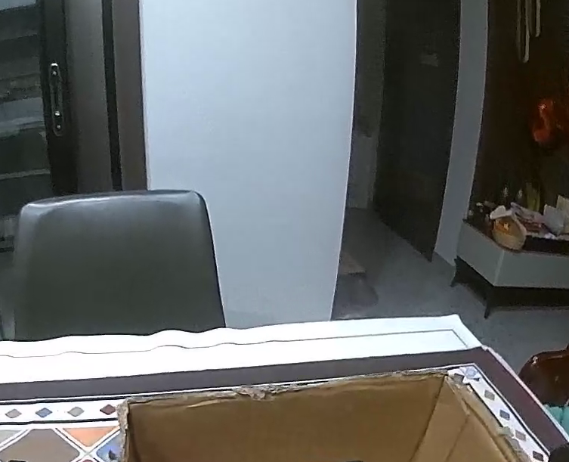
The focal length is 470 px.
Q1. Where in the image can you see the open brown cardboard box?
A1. (267, 436)

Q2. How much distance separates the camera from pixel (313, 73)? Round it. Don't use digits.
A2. one hundred twenty-eight centimetres

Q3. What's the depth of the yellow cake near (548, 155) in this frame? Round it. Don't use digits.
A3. yellow cake not found

